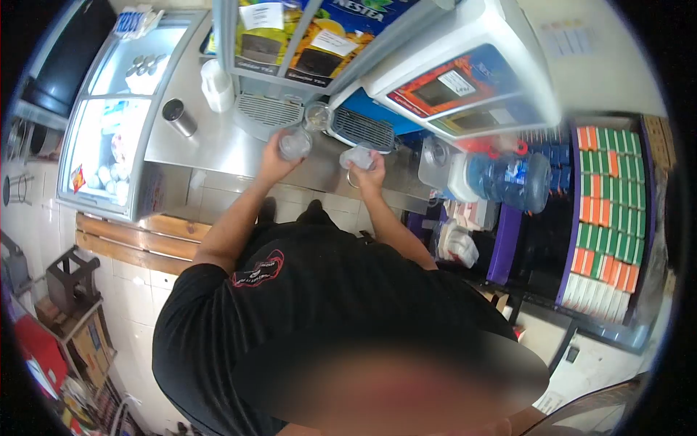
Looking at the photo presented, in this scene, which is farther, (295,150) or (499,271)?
(499,271)

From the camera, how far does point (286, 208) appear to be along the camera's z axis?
5.103 ft

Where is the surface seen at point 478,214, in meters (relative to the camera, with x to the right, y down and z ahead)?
(0.828, -0.033, 1.166)

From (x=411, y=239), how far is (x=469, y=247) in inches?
38.15

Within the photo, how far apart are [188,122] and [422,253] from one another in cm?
76.3

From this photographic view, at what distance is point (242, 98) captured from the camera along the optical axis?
59.5cm

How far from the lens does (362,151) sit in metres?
0.66

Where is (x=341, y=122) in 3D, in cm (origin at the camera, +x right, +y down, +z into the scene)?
(0.3, -32.7, 70.1)

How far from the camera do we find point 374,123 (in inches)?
29.61

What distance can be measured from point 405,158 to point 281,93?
1.877 feet

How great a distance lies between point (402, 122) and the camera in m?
0.74

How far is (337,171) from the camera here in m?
0.92

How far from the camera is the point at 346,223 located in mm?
1726

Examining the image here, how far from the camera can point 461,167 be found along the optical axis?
2.988 feet

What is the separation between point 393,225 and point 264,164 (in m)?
0.36

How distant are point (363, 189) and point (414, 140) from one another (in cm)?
44.5

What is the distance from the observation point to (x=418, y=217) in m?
1.57

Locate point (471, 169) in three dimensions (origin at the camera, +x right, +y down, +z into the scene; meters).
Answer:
(0.597, -0.227, 0.878)

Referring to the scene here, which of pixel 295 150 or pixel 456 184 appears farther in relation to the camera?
pixel 456 184

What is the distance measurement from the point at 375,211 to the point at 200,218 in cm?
128.2
